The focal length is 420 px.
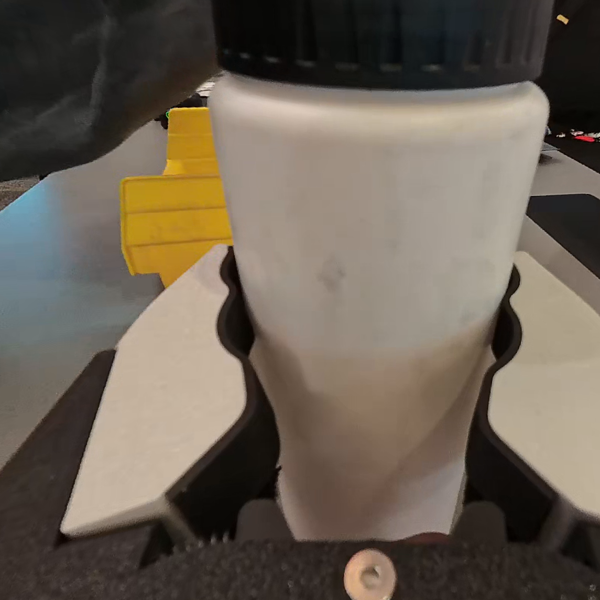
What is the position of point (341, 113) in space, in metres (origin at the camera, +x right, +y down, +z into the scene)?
(0.007, -0.029, 0.064)

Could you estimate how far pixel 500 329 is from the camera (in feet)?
0.313

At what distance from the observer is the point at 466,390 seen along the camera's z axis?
0.333ft

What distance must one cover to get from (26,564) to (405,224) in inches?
2.77

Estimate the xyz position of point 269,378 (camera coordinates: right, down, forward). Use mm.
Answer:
(-6, 20, 114)

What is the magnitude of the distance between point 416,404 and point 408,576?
0.052 m

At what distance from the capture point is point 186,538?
0.223ft

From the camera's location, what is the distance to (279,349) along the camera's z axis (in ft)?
0.336

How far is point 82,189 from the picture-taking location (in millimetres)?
570

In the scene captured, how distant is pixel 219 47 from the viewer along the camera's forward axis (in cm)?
7.8

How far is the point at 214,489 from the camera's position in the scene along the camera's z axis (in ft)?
0.229

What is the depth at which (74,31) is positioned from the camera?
212 millimetres

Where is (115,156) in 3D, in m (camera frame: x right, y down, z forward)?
(-0.259, -0.214, 0.678)

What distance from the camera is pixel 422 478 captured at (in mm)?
114

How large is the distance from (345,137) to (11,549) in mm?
72
